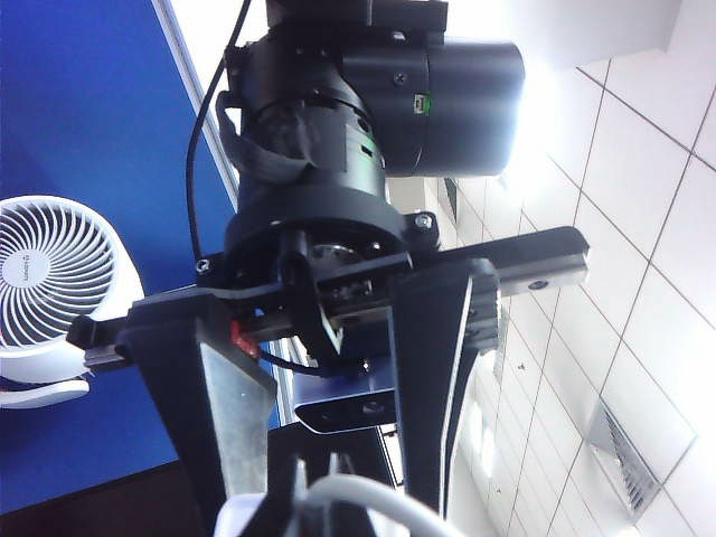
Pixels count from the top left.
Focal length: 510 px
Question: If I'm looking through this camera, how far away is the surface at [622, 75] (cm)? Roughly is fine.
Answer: The camera is 208 cm from the surface at [622, 75].

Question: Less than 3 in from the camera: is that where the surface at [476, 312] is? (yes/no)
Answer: no

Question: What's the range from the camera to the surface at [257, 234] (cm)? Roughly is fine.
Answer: That's 16 cm.

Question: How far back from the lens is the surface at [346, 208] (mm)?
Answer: 165 mm.

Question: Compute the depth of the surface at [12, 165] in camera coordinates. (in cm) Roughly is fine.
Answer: Maybe 61 cm.

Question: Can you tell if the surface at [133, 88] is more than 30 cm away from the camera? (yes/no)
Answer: yes

